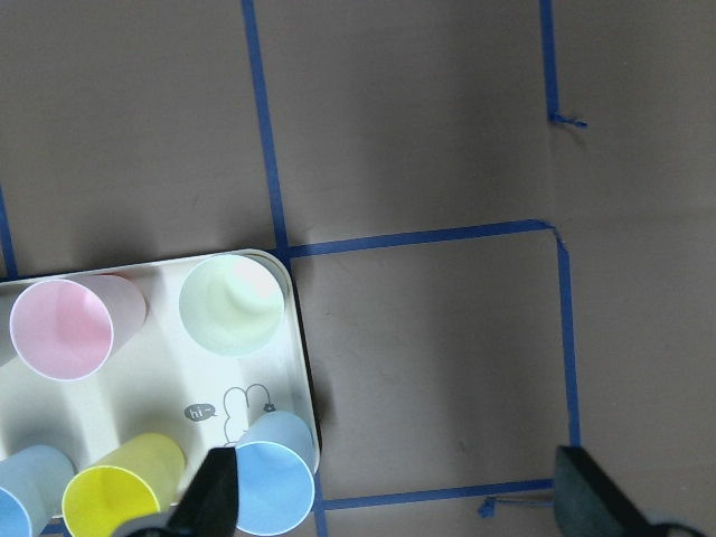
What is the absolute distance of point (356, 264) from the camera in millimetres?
448

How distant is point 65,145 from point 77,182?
0.104 feet

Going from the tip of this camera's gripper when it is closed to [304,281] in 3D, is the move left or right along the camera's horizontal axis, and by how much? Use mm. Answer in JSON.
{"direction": "left", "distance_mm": 62}

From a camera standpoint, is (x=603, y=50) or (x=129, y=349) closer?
(x=603, y=50)

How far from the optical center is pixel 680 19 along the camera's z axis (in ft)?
1.375

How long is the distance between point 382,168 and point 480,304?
14.6cm

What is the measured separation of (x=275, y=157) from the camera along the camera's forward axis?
43.4cm

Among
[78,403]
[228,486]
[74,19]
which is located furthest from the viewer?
[78,403]

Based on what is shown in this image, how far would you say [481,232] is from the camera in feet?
1.453

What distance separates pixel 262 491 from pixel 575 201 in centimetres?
35.8

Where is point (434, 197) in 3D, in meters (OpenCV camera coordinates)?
(0.061, -0.060, 0.439)

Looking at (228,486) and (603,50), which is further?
(603,50)

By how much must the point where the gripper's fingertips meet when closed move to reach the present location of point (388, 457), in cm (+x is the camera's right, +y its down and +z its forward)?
(1.2, 11.5, 31.4)

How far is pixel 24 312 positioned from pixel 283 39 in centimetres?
28.9

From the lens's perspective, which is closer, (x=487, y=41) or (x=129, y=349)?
(x=487, y=41)

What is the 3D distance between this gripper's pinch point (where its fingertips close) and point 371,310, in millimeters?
294

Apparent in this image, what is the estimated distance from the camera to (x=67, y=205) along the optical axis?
43.9cm

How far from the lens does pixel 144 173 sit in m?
0.436

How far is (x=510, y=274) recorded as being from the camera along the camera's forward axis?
44.9 cm

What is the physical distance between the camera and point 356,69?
42.4 centimetres

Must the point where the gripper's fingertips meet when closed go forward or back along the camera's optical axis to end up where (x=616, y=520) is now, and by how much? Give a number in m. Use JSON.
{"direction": "back", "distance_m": 0.050}

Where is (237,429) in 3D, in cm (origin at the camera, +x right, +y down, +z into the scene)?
(-11.4, 14.7, 47.1)

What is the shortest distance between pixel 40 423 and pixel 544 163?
1.638ft

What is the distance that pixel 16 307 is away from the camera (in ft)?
1.220

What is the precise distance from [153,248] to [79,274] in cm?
6.3

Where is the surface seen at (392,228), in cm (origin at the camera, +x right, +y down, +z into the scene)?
(2.5, -3.4, 44.3)

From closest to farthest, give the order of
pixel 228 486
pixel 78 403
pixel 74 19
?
pixel 228 486, pixel 74 19, pixel 78 403
